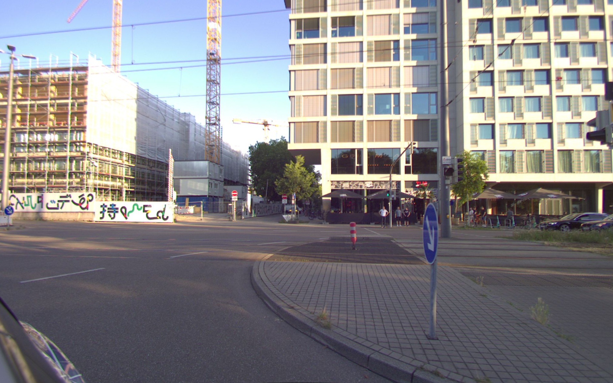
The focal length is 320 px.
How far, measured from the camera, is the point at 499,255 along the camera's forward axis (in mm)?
8937

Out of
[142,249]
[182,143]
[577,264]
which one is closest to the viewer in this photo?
[577,264]

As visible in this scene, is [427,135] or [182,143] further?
[182,143]

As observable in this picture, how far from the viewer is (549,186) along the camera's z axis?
35.1 meters

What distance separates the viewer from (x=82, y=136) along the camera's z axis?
4551cm

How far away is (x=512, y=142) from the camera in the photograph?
3362cm

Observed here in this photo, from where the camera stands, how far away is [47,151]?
1808 inches

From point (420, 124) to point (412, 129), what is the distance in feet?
3.67

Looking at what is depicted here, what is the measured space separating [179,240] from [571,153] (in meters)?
39.2

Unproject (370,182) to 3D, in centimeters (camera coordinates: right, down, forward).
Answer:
(796, -86, 3685)

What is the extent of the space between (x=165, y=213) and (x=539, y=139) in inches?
1546

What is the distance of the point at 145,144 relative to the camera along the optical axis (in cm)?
5704

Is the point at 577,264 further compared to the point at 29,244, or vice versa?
the point at 29,244

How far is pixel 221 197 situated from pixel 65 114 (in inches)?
1011

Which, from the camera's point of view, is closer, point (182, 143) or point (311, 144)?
point (311, 144)

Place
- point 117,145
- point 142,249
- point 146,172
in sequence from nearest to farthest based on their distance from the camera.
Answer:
point 142,249 → point 117,145 → point 146,172

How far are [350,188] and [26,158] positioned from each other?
44.6m

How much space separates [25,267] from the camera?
7.38 metres

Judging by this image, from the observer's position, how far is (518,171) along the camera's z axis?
33411mm

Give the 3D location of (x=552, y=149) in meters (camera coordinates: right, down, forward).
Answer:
(26.09, -4.13, 33.20)

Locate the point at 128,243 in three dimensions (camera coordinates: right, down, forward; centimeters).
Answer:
(-661, 198, 1214)

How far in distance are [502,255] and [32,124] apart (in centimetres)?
5977

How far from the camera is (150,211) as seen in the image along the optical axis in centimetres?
3214
